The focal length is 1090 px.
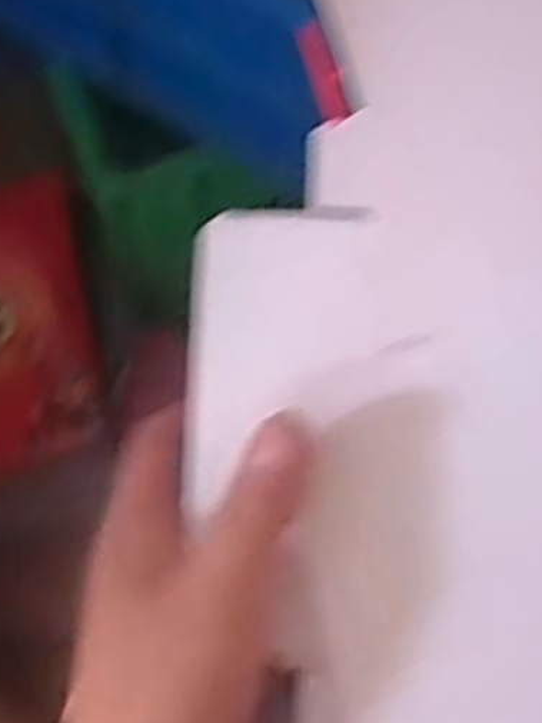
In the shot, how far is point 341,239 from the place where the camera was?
343 mm

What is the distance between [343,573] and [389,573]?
15 millimetres

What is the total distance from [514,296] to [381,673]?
12.2 centimetres

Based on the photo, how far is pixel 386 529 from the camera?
1.090ft

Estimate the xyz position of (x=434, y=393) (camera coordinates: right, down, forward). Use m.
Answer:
(0.050, 0.009, 0.343)

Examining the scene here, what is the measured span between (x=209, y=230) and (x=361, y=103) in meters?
0.068

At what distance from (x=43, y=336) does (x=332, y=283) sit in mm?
478

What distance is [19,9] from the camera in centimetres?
50.4

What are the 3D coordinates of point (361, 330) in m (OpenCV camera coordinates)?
(0.028, -0.010, 0.339)

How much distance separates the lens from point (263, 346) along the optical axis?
1.101ft

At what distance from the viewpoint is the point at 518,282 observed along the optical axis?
356mm

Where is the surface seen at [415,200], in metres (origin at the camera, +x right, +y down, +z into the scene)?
(0.047, -0.052, 0.352)

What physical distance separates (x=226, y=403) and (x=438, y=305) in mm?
74

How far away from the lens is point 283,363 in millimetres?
334

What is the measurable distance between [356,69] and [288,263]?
76mm

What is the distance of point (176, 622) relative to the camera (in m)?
0.293

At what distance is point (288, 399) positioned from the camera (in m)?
0.332

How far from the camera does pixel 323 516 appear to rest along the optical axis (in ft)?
1.066
